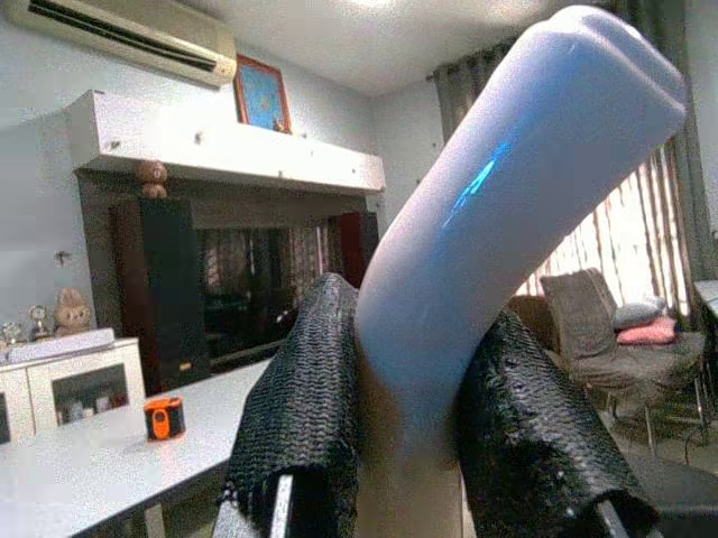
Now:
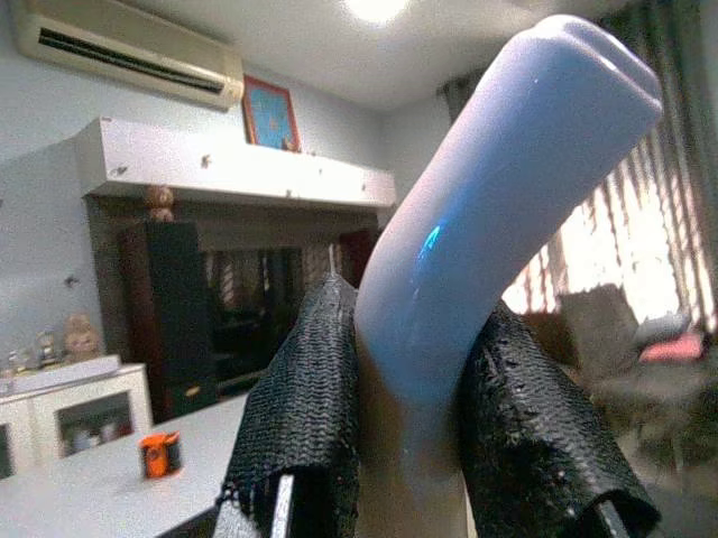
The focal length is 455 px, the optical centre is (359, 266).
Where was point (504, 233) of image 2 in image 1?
moved
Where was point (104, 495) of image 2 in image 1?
[109, 456]
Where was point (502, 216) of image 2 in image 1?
moved
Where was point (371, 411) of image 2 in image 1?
on the gripper
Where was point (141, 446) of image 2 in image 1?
[145, 409]
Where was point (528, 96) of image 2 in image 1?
moved
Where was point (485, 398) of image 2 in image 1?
on the gripper
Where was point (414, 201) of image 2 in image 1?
on the gripper
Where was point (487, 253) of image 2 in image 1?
moved
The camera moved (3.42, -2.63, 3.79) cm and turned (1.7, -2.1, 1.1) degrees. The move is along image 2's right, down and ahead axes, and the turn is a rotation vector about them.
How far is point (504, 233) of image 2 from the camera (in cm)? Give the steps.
Match in image 1: it moved, so can't triangulate
Estimated depth ≈ 6.8 cm
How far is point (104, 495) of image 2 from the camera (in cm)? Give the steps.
Match in image 1: (109, 456)
Lens distortion: small
With the camera's turn undone = (109, 456) rotated by (-1.7, 2.1, -1.1) degrees = (131, 473)
Parallax in x = 131 − 104 = 27 px
Pixels from centre = 131 − 359 = -228 px
Depth = (focal length × move right − pixels from centre × move ahead) ÷ parallax = (455 × 3.42 − (-228) × 3.79) ÷ 27 = (1556.1 − (-864.12)) ÷ 27 = 2420.22 ÷ 27 = 89.6 cm
